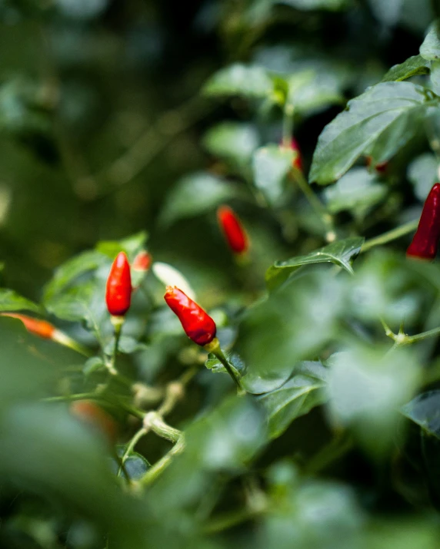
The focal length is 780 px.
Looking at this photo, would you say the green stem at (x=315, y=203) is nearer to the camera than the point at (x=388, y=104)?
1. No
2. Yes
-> 1
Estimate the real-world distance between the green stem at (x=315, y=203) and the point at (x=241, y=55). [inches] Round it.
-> 5 inches
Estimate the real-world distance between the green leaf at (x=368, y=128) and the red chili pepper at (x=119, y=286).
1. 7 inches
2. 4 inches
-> 2
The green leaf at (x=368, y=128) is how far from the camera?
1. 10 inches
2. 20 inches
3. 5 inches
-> 1
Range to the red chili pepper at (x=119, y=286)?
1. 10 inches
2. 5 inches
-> 1
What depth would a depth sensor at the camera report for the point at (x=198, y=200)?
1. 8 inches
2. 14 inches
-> 2
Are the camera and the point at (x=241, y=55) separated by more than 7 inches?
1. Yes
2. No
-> 1
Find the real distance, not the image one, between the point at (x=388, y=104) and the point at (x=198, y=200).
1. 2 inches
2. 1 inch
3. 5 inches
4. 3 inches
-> 3
